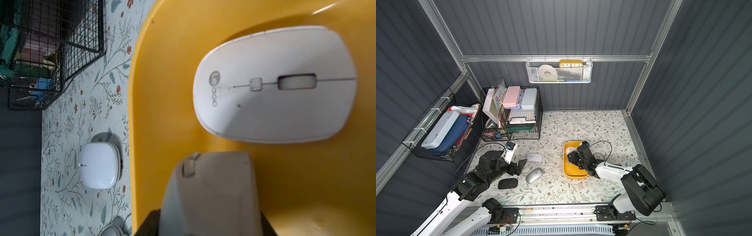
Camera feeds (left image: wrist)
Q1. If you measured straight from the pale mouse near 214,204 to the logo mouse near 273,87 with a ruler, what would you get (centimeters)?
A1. ~6.0 centimeters

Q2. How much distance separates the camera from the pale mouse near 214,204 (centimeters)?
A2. ~7.2 centimeters

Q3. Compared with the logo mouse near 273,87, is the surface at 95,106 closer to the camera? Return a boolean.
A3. false

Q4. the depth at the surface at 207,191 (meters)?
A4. ~0.077 meters

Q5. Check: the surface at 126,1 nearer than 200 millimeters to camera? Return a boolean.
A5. false

